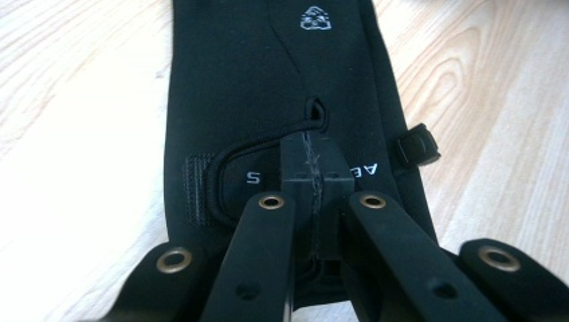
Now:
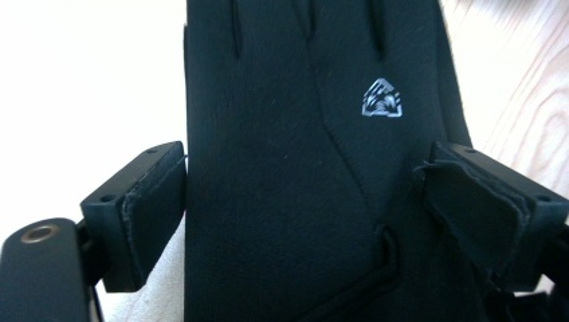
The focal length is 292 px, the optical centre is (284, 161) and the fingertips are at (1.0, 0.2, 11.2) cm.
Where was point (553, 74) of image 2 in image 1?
[450, 48]
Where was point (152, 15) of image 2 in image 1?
out of view
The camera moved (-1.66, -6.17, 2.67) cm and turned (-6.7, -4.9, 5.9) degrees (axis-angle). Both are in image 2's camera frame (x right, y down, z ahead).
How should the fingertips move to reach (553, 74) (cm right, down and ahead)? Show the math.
Match in image 1: (450, 48)
Lens distortion: small
Corrected for the turn = (450, 48) rotated by (6.7, 4.9, -5.9) degrees = (480, -21)
Disparity in y = -21 − 74 = -95 px
Pixels from centre = -21 − 161 = -182 px
Depth = (focal length × move down − pixels from centre × move ahead) / disparity = (292 × (-6.17) − (-182) × 2.67) / (-95) = (-1801.64 − (-485.94)) / (-95) = -1315.7 / (-95) = 13.8 cm
Right of the camera = (x − centre x) × depth / focal length = (553 − 284) × 13.8 / 292 = 12.7 cm
Down from the camera = (y − centre y) × depth / focal length = (74 − 161) × 13.8 / 292 = -4.1 cm
From the fingertips = (right, down, depth) − fingertips = (12.7, -4.1, 13.8) − (1.0, 0.2, 11.2) = (11.7, -4.3, 2.6) cm
Would the fingertips close on that exact spot? no
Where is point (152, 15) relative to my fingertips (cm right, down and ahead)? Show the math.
Match in image 1: out of view, so can't triangulate
Depth ≈ 13.5 cm
Right of the camera = (x − centre x) × depth / focal length = (152 − 284) × 13.5 / 292 = -6.1 cm
Down from the camera = (y − centre y) × depth / focal length = (15 − 161) × 13.5 / 292 = -6.8 cm
From the fingertips = (right, down, depth) − fingertips = (-6.1, -6.8, 13.5) − (1.0, 0.2, 11.2) = (-7.1, -7.0, 2.3) cm
Would the fingertips close on that exact spot? no
